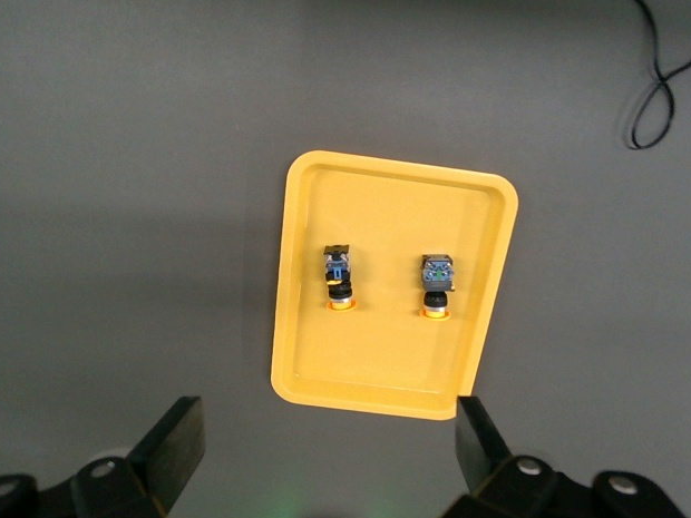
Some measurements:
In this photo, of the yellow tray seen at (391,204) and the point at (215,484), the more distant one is the point at (215,484).
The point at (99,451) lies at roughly 0.65 metres from the camera.
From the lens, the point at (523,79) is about 0.47 metres away.
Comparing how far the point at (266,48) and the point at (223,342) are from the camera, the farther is the point at (223,342).
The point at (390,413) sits 0.58 metres from the camera.
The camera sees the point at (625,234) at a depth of 0.52 metres.
